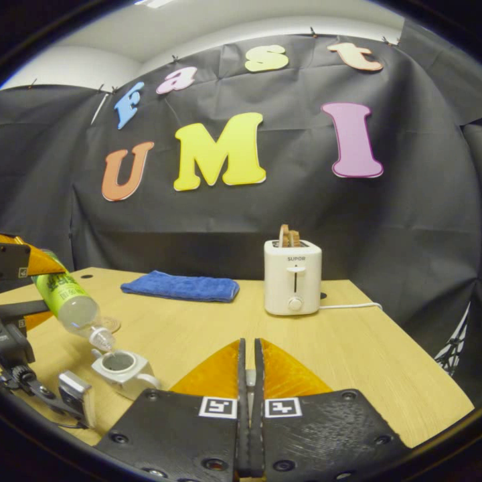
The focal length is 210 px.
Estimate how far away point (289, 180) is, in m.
0.60
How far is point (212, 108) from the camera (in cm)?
64.3
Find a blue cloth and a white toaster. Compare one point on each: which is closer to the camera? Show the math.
Blue cloth: pixel (195, 288), depth ≈ 56.0 cm
White toaster: pixel (294, 263), depth ≈ 41.7 cm
Comparison: 41.7 < 56.0
Answer: white toaster
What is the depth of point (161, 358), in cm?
26.9
